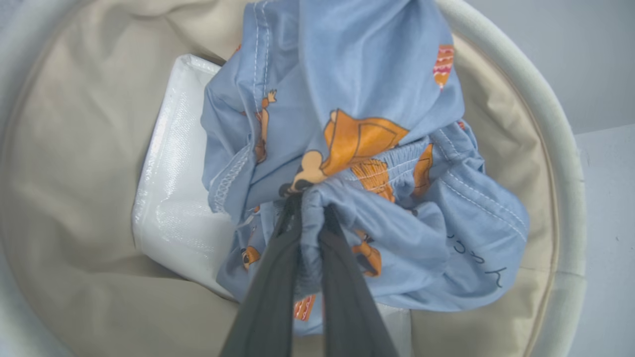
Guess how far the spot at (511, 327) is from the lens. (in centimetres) About 13.9 cm
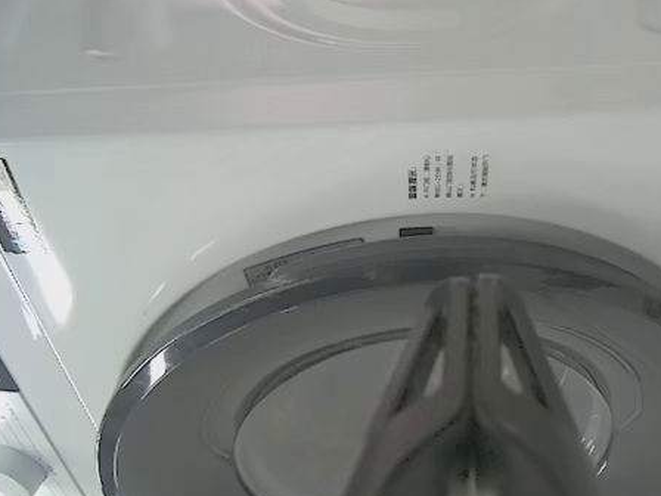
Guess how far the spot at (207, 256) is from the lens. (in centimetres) About 47.0 cm
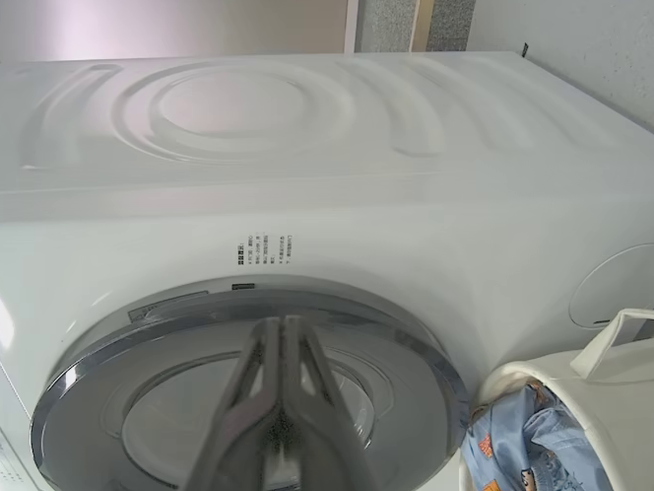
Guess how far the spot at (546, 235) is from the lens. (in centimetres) About 46.8 cm
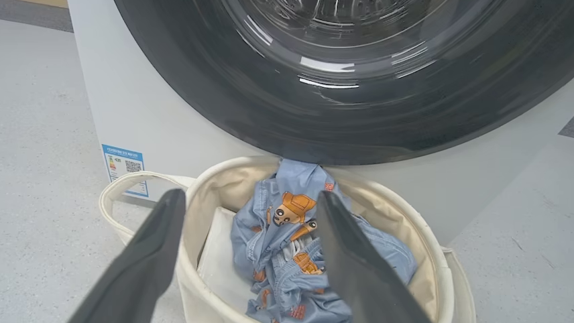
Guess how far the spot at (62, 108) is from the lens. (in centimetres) About 79.3 cm
